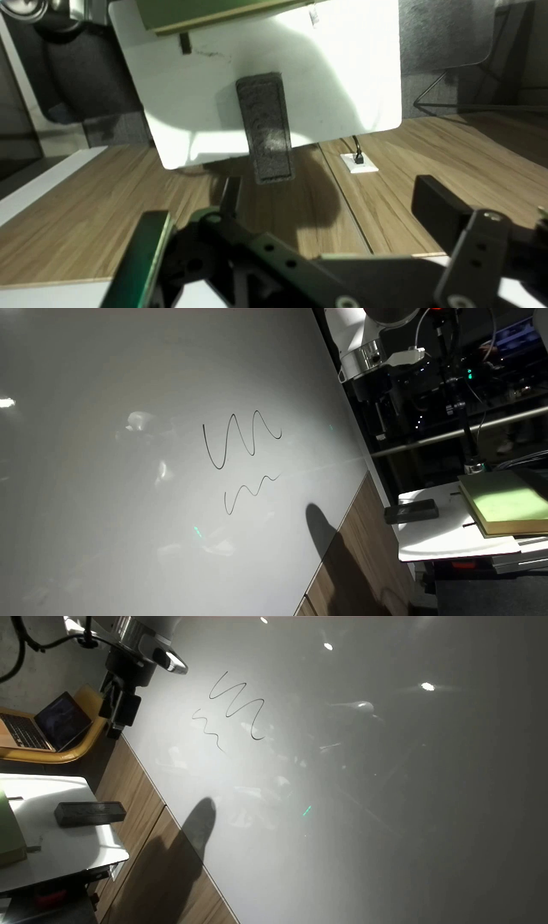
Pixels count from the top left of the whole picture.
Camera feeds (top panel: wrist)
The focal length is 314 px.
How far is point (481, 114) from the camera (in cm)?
142.3
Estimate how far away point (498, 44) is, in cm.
136.7
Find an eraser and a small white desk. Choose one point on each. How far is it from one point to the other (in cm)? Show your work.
Eraser: at (264, 128), depth ≈ 34.5 cm
Small white desk: at (188, 94), depth ≈ 36.4 cm
Difference in the image plane ≈ 9.8 cm
Depth difference = 36.4 − 34.5 = 1.9 cm
Straight-line distance = √(difference in the image plane² + depth difference²) = √(9.8² + 1.9²) = 10.0 cm
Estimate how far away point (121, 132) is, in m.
1.401
